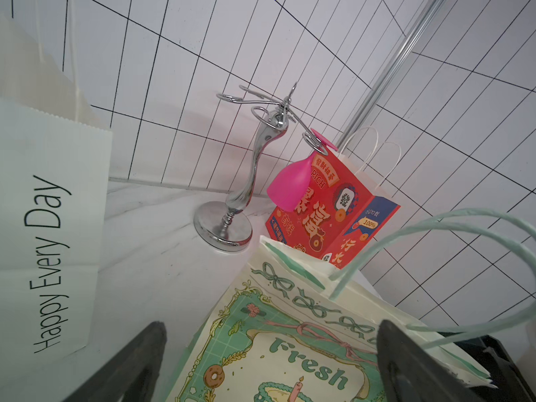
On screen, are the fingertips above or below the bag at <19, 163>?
The fingertips appear below the bag at <19, 163> in the image.
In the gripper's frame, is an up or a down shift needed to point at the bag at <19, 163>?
You'd move up.
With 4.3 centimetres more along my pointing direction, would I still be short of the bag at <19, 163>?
yes
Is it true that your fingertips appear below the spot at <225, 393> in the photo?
No.
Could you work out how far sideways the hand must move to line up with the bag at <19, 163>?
Close to 5.4 inches left.
